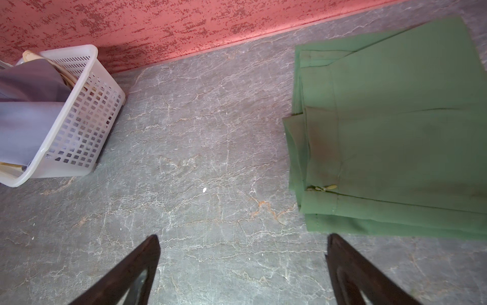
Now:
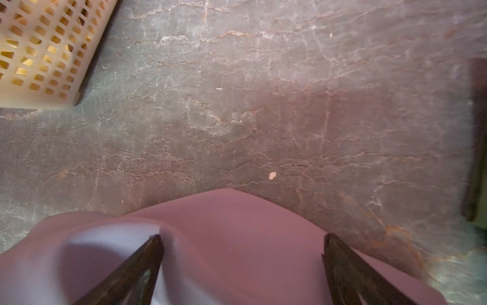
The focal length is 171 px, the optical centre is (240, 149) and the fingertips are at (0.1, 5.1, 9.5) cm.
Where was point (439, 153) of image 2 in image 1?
[276, 159]
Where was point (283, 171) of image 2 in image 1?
[209, 186]
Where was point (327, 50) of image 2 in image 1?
[225, 120]
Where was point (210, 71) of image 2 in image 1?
[171, 140]
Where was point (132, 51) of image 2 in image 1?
[129, 137]
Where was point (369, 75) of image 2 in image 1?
[244, 129]
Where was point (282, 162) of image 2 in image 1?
[209, 181]
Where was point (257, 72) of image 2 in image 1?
[194, 136]
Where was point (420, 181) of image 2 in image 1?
[270, 175]
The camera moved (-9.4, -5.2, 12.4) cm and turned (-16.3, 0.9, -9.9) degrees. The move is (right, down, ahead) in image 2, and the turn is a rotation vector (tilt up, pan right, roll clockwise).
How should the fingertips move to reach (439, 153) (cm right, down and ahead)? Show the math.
Match in image 1: (276, 159)
Lens distortion: small
Without the rotation = (276, 159) rotated by (16.3, -0.9, 9.9) degrees = (276, 116)
Shift in x = 276 - 439 = -163 px
Pixels from centre = 276 - 240 = 36 px
Depth = (focal length * move right - pixels from centre * move ahead) / shift = (171 * (-9.4) - 36 * 12.4) / (-163) = (-1607.4 - 446.4) / (-163) = -2053.8 / (-163) = 12.6 cm
Right of the camera = (x - centre x) * depth / focal length = (439 - 240) * 12.6 / 171 = 14.7 cm
Down from the camera = (y - centre y) * depth / focal length = (153 - 149) * 12.6 / 171 = 0.3 cm
Offset = (right, down, depth) - fingertips = (14.7, 0.3, 12.6) - (0.1, 5.1, 9.5) = (14.6, -4.8, 3.1) cm
If I closed now, would that point be between the fingertips? no
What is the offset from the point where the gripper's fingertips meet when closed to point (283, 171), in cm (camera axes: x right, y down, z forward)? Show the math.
Match in image 1: (209, 186)
Lens distortion: small
Without the rotation = (209, 186) rotated by (16.3, -0.9, 9.9) degrees = (205, 131)
Shift in x = 205 - 283 = -78 px
Pixels from centre = 205 - 240 = -35 px
Depth = (focal length * move right - pixels from centre * move ahead) / shift = (171 * (-9.4) - (-35) * 12.4) / (-78) = (-1607.4 - (-434)) / (-78) = -1173.4 / (-78) = 15.0 cm
Right of the camera = (x - centre x) * depth / focal length = (283 - 240) * 15.0 / 171 = 3.8 cm
Down from the camera = (y - centre y) * depth / focal length = (171 - 149) * 15.0 / 171 = 1.9 cm
Offset = (right, down, depth) - fingertips = (3.8, 1.9, 15.0) - (0.1, 5.1, 9.5) = (3.7, -3.2, 5.5) cm
If I closed now, would that point be between the fingertips? no
